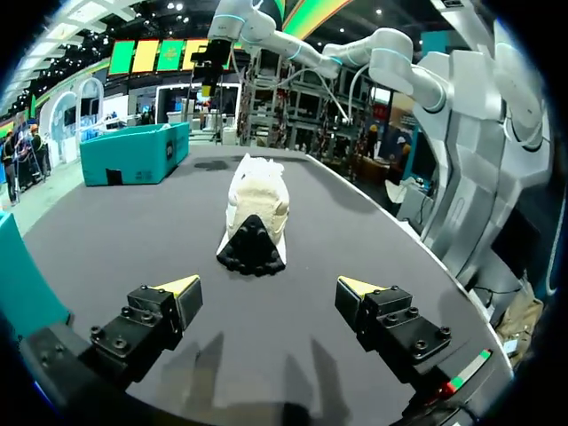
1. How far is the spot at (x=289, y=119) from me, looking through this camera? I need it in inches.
I'd say 90.4 in.
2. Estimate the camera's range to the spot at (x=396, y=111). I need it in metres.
Depth: 3.424 m.
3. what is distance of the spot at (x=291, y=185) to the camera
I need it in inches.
I'd estimate 20.9 in.
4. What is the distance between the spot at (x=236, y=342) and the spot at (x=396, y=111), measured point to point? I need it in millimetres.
5099 mm or so.
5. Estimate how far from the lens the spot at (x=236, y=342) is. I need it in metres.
0.144 m.
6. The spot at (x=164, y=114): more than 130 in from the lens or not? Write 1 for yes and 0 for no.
1
